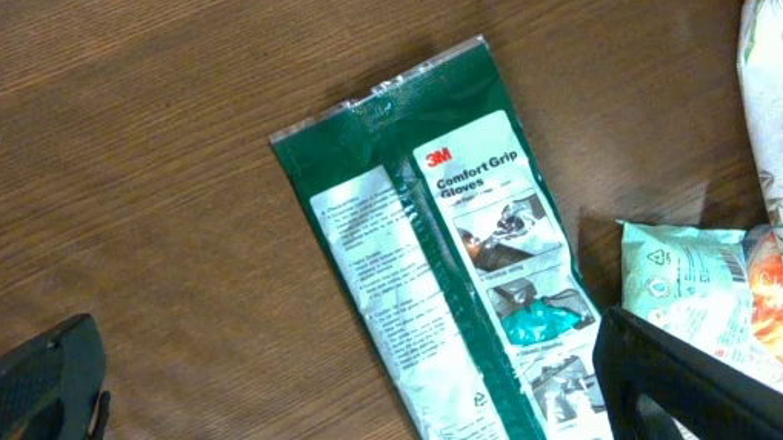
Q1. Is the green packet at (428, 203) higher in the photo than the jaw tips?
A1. yes

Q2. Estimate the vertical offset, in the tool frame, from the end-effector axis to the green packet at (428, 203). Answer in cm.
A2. down 8.2

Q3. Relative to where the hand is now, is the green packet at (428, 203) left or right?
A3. right

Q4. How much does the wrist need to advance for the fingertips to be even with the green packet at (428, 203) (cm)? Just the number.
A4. 19.0

